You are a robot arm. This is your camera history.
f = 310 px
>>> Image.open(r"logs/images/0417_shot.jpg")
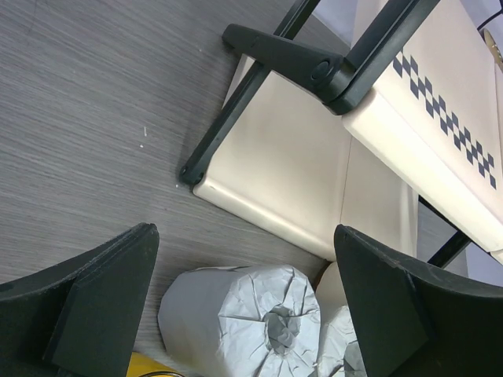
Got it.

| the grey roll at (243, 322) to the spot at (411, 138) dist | 0.168 metres. |
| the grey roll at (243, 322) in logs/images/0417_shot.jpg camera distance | 0.221 metres. |
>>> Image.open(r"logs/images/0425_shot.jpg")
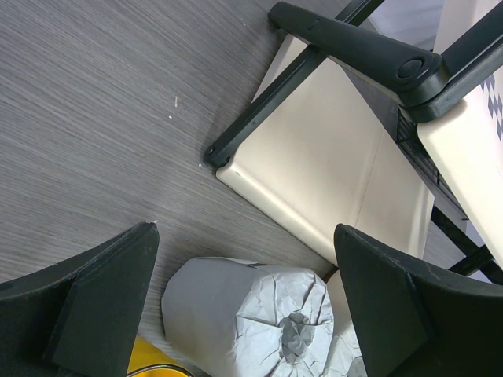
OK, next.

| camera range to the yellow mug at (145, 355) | 0.199 metres. |
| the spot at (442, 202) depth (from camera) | 0.729 metres. |
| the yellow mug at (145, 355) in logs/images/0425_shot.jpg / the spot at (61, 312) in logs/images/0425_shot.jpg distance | 0.150 metres. |
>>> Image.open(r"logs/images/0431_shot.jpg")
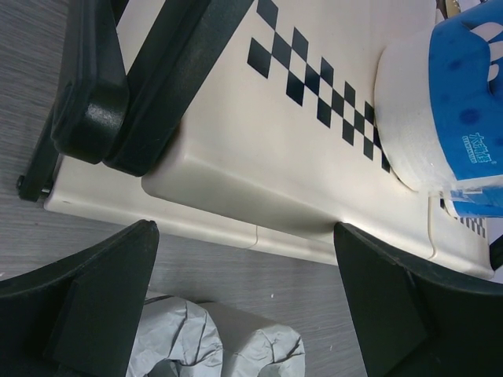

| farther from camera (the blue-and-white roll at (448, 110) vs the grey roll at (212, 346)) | The grey roll. |
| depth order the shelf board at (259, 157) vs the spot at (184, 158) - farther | The shelf board at (259, 157). |
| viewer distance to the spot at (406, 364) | 0.084 metres. |
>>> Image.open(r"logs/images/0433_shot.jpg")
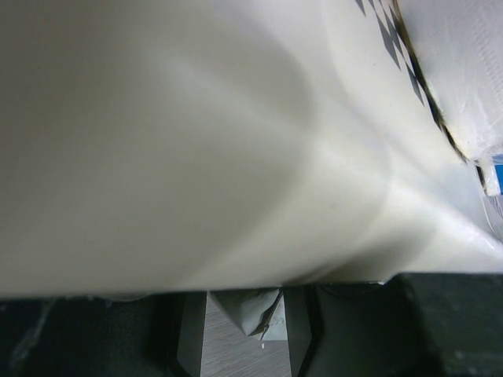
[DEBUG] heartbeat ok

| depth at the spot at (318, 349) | 0.070 metres. |
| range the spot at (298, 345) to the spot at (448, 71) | 0.113 metres. |
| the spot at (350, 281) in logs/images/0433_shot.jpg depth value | 0.078 metres. |
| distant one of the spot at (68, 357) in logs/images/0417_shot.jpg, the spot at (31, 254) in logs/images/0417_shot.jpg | The spot at (31, 254) in logs/images/0417_shot.jpg. |
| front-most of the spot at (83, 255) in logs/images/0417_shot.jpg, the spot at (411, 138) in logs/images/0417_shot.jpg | The spot at (83, 255) in logs/images/0417_shot.jpg. |
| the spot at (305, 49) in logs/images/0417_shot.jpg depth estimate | 0.193 metres. |
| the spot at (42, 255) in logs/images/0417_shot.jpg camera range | 0.250 metres. |
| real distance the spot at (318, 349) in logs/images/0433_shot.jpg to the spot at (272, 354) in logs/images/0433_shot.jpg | 0.306 metres. |
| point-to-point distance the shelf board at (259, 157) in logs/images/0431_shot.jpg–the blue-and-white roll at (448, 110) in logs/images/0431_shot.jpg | 0.120 metres. |
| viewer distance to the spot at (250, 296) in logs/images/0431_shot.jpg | 0.407 metres. |
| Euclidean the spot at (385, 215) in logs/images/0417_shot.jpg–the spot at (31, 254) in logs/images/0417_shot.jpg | 0.507 metres. |
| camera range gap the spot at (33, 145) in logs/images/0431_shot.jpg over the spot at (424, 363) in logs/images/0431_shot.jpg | 0.177 metres. |
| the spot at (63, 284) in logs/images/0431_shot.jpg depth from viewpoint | 0.076 metres. |
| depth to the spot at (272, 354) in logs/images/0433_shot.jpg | 0.339 metres. |
